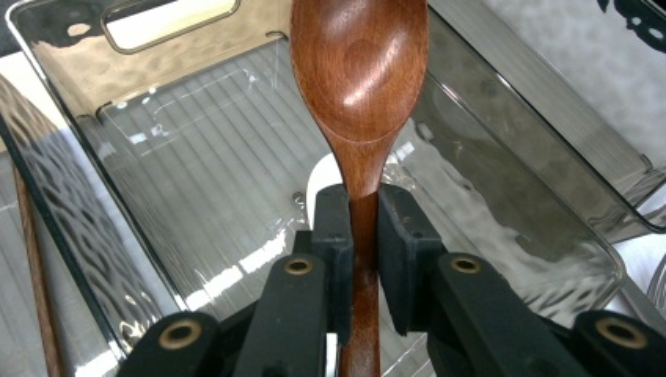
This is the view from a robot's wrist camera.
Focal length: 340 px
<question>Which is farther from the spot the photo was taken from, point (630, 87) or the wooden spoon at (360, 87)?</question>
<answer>point (630, 87)</answer>
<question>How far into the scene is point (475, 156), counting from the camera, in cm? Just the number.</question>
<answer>18.6</answer>
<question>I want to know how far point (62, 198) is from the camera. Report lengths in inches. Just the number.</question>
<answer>5.6</answer>
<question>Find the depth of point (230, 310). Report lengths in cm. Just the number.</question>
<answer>18.5</answer>
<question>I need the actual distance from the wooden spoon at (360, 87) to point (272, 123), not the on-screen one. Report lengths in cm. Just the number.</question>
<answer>16.2</answer>
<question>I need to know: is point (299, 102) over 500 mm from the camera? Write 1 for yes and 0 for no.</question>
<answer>0</answer>
